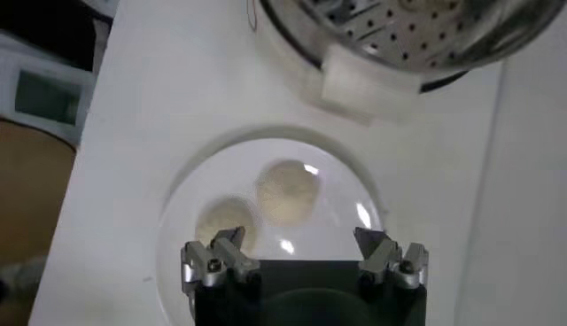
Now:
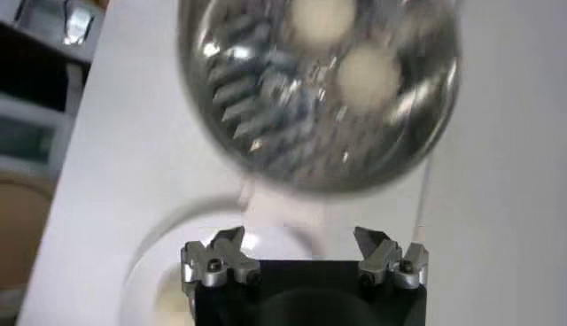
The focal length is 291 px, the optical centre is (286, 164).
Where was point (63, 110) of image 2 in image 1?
[91, 70]
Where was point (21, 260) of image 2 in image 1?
[50, 223]
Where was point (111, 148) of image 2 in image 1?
[146, 68]
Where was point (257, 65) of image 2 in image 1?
out of view
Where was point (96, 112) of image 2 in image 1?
[130, 26]
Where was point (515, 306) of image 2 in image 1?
out of view
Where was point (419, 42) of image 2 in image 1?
out of view
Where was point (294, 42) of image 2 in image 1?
out of view
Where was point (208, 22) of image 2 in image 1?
out of view
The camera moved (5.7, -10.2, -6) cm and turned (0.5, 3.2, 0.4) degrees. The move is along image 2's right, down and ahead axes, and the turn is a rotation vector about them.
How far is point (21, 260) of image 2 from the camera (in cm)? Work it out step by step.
Match in image 1: (50, 223)
Lens distortion: small
Corrected for the turn = (50, 223) rotated by (-0.5, -3.2, -0.4) degrees = (22, 230)
Parallax in y = 230 − 260 = -30 px
Pixels from centre = 230 − 164 = 66 px
Depth = (focal length × move down − pixels from centre × move ahead) ÷ parallax = (291 × (-10.2) − 66 × (-6)) ÷ (-30) = (-2968.2 − (-396)) ÷ (-30) = -2572.2 ÷ (-30) = 85.7 cm
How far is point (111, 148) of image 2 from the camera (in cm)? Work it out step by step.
Match in image 1: (146, 68)
Lens distortion: small
Corrected for the turn = (146, 68) rotated by (-0.5, -3.2, -0.4) degrees = (125, 69)
Parallax in y = 69 − 148 = -79 px
Pixels from centre = 69 − 164 = -95 px
Depth = (focal length × move down − pixels from centre × move ahead) ÷ parallax = (291 × (-10.2) − (-95) × (-6)) ÷ (-79) = (-2968.2 − 570) ÷ (-79) = -3538.2 ÷ (-79) = 44.8 cm
